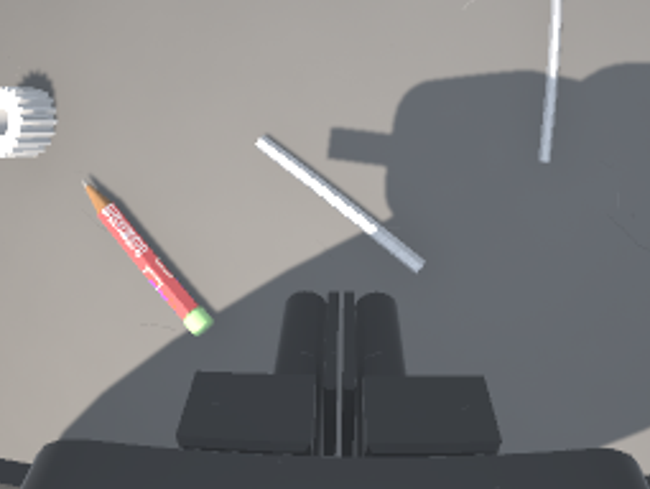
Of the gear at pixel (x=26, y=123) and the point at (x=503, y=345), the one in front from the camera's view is the point at (x=503, y=345).
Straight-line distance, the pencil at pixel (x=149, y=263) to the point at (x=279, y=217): 0.063 m.
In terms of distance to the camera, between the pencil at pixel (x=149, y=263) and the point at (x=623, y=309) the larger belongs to the pencil at pixel (x=149, y=263).
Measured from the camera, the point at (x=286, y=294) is 0.211 m away.
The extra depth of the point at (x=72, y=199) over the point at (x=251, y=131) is 0.035 m.
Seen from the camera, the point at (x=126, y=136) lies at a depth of 0.225 m.
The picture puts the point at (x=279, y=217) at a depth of 0.207 m.
